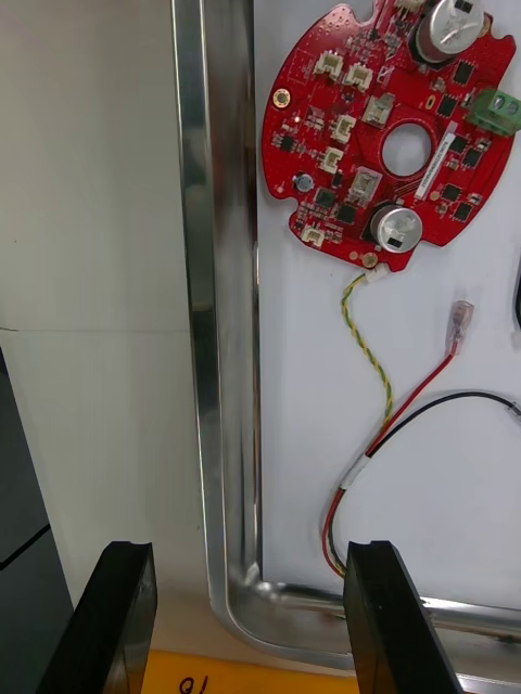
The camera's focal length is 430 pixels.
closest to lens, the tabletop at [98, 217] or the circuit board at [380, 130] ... The circuit board
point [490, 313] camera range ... 17.8 centimeters
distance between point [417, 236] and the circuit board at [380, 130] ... 4.1 centimeters
